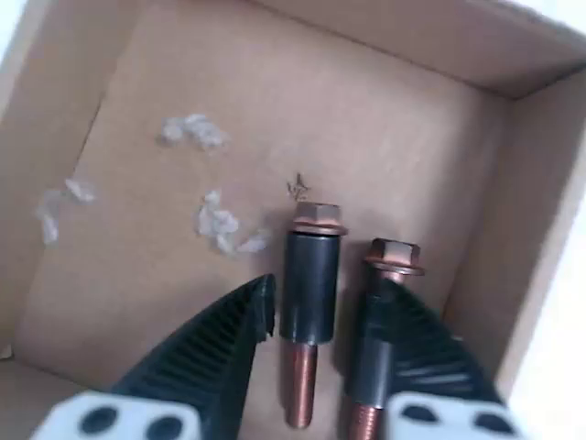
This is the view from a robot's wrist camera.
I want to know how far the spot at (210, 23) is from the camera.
Roughly 0.154 meters.
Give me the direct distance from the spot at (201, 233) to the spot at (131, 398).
Roughly 0.078 meters.
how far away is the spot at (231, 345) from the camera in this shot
Roughly 0.098 meters.
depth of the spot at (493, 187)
Roughly 0.146 meters.
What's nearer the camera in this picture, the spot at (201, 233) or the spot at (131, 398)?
The spot at (131, 398).
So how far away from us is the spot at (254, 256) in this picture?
Roughly 0.152 meters.
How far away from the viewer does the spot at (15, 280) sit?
Roughly 0.142 meters.
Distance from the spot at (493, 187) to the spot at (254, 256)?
Roughly 0.089 meters.
